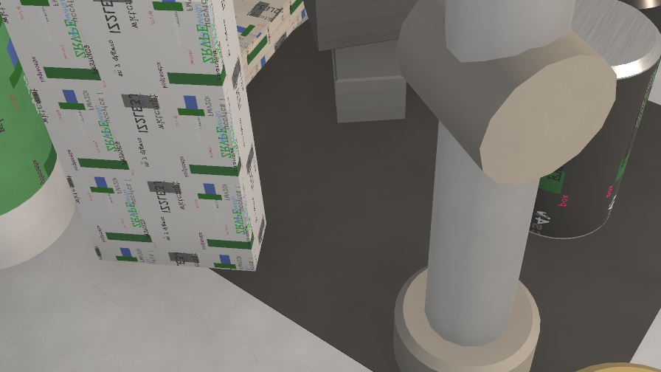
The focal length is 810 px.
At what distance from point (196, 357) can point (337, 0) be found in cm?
23.1

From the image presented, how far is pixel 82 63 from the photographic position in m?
0.35

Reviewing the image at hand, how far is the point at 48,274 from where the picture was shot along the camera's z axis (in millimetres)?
454

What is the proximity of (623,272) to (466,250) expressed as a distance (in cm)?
15.7

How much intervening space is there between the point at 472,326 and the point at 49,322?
22.6cm

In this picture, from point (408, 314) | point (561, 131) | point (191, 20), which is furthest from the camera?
point (408, 314)

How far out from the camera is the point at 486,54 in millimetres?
251

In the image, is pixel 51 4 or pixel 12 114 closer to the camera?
pixel 51 4

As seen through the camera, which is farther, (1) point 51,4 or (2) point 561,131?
(1) point 51,4

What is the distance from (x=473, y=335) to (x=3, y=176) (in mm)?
251

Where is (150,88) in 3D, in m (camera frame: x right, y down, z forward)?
(-0.080, -0.043, 0.358)

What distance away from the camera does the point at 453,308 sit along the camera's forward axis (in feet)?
1.16

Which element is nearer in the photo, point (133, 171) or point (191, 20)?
point (191, 20)

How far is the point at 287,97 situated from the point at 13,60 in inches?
7.65

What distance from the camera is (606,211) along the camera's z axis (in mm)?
446

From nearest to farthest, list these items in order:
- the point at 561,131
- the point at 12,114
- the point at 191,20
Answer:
the point at 561,131, the point at 191,20, the point at 12,114

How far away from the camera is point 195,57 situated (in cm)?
34.2

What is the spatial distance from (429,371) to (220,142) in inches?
5.65

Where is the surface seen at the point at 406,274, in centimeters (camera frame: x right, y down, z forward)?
(4.2, 4.8, 44.3)

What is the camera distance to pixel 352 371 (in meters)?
0.40

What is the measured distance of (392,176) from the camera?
1.625ft

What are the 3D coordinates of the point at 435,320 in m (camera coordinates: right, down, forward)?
(0.048, 0.062, 0.370)

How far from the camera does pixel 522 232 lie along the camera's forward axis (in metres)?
0.32
